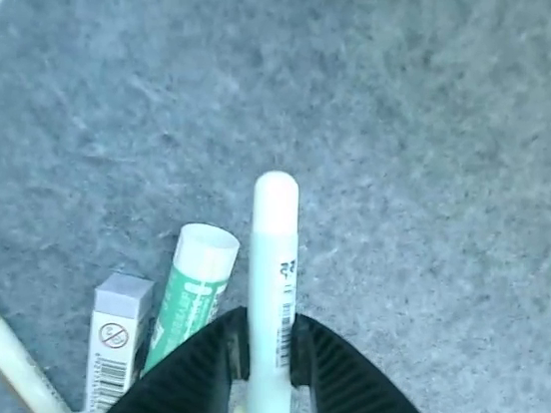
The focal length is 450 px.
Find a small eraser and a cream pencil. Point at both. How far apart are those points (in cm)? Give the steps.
Small eraser: pixel (115, 336), depth ≈ 15.7 cm
Cream pencil: pixel (2, 360), depth ≈ 16.7 cm
Offset in the image plane ≈ 4.8 cm
Depth offset = 16.7 − 15.7 = 1.0 cm
Distance = √(offset in the image plane² + depth offset²) = √(4.8² + 1.0²) = 4.9 cm
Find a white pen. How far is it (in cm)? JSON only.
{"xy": [271, 269], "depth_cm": 11.8}
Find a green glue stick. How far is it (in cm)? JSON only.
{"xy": [193, 288], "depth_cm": 14.8}
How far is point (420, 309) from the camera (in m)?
0.171
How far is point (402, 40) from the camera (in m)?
0.141
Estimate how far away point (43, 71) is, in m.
0.144
